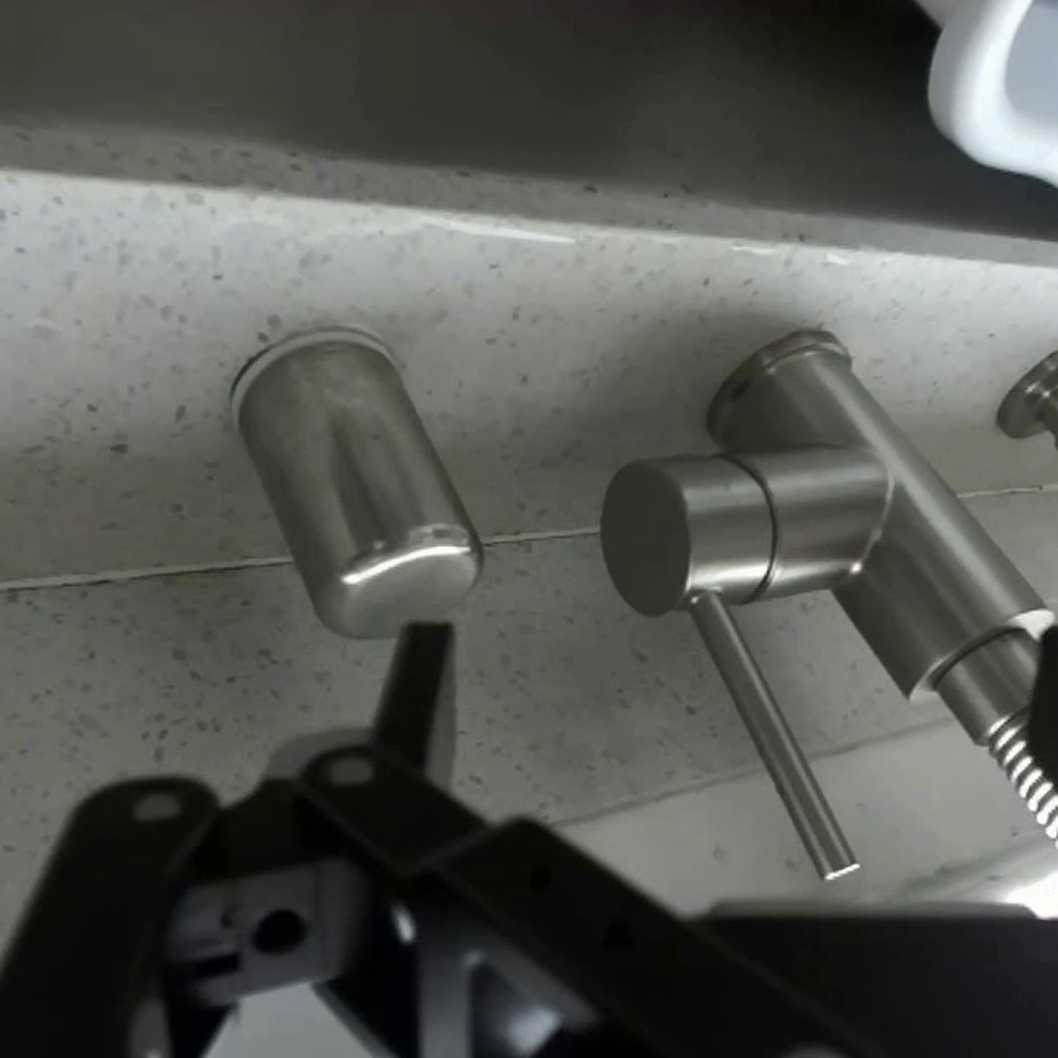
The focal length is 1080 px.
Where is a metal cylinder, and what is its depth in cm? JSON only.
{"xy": [360, 494], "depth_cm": 24.7}
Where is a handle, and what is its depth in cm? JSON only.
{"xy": [785, 766], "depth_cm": 26.9}
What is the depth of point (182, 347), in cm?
25.4
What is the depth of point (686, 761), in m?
0.335
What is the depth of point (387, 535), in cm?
24.2
